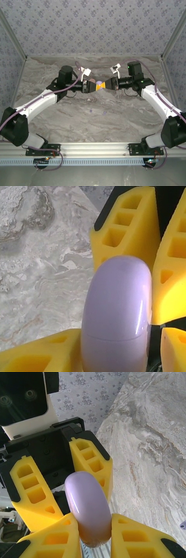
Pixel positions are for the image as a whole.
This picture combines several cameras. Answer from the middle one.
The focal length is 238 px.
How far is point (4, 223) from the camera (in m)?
0.388
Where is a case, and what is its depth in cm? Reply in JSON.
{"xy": [117, 318], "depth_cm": 7.0}
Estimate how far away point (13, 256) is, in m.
0.373
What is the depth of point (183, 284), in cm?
8.5
